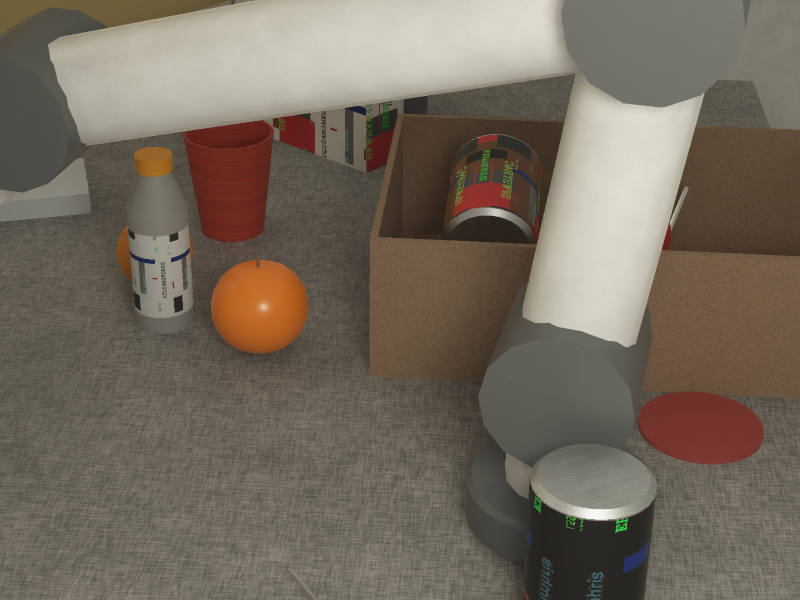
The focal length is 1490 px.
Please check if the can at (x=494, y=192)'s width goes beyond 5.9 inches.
no
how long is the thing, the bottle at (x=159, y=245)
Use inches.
6.1 inches
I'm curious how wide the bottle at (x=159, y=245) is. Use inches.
1.9 inches
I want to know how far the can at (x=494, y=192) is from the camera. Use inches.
45.1 inches
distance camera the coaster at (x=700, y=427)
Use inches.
43.7 inches
